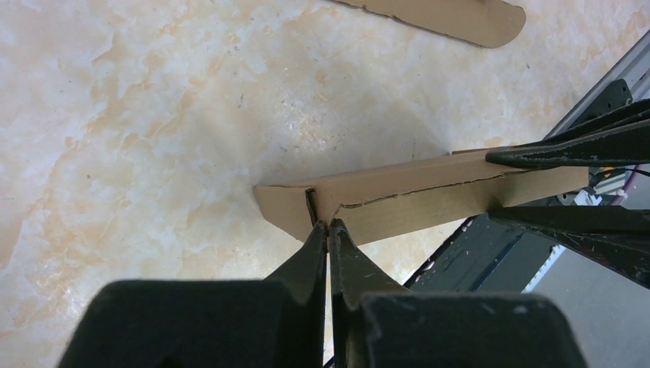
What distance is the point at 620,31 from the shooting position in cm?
45.5

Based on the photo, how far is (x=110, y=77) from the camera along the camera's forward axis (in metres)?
0.230

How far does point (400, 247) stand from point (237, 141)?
184 millimetres

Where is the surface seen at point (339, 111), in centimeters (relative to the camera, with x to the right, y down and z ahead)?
(0.8, -6.5, 29.8)

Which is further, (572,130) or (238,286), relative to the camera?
(572,130)

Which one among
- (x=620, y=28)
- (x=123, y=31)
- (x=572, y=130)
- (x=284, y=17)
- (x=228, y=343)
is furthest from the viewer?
(x=620, y=28)

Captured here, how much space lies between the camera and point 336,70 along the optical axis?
29.6cm

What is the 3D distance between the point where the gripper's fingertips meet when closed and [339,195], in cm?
1.5

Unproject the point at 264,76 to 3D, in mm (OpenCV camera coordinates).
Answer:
(-54, -88, 271)

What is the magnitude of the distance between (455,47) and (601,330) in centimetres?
43.6

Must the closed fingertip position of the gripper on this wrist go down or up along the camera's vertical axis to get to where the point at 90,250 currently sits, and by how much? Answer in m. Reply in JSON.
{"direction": "down", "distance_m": 0.027}

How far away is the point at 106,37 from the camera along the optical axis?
22.9 cm

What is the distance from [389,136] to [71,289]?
0.279m

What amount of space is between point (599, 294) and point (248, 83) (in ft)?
1.722

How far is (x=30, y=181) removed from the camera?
0.707 ft

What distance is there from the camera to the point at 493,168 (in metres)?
0.185

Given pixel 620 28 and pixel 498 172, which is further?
pixel 620 28

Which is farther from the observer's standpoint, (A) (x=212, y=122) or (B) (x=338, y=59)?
(B) (x=338, y=59)

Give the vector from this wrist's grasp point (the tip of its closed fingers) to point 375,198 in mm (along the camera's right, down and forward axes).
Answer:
(21, -13, 5)

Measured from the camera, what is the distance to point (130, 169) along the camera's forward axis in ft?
0.778

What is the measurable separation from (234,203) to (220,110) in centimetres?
7.5

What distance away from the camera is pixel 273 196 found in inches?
8.85

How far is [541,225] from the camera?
16.1cm

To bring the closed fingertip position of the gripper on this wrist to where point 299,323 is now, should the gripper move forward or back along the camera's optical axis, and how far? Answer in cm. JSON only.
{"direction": "back", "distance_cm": 10.4}

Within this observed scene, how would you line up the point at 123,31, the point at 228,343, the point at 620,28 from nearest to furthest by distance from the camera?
the point at 228,343 → the point at 123,31 → the point at 620,28

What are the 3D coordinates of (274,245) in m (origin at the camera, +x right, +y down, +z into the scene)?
(-0.047, 0.052, 0.279)

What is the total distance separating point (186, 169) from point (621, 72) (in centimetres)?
57.4
